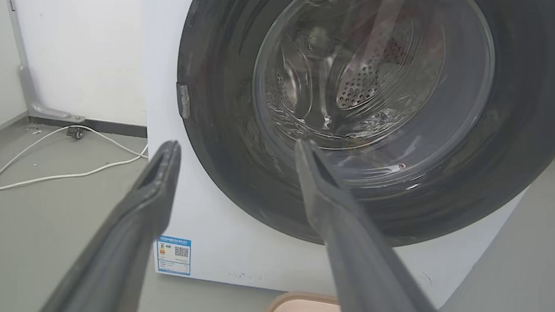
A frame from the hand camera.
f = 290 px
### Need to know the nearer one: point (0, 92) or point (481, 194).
Point (481, 194)

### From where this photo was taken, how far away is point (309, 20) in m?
Approx. 0.384 metres

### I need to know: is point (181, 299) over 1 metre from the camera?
Nope

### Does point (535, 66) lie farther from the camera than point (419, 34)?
Nope

